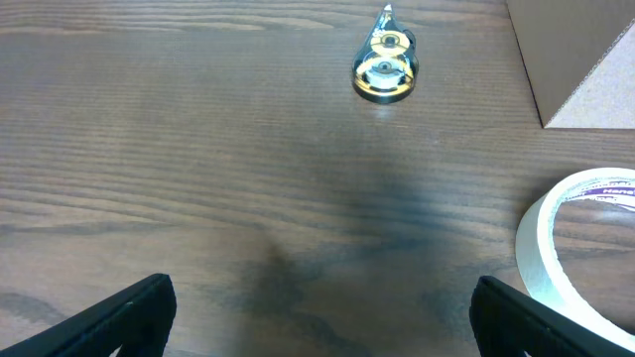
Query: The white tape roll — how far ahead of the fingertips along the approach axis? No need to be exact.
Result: 79 millimeters
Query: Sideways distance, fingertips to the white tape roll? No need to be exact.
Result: 150 millimeters right
